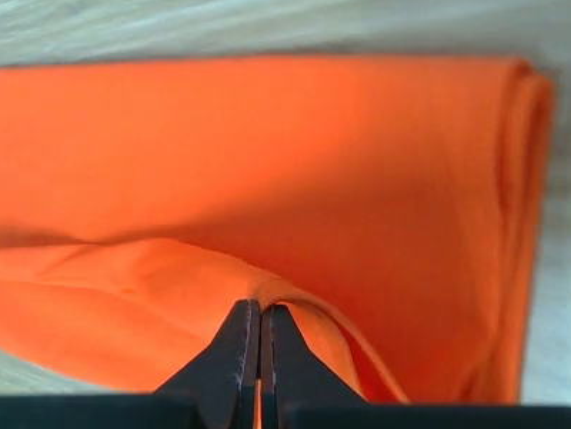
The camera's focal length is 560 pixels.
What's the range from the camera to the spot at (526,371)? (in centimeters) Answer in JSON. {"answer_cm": 19}
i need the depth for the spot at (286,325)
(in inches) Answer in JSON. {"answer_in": 5}
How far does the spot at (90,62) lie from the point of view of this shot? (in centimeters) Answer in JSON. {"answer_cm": 29}
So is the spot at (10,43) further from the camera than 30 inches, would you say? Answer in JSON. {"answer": false}
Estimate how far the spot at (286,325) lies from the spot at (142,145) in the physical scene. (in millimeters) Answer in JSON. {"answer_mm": 175}
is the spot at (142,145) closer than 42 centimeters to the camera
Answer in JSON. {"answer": true}
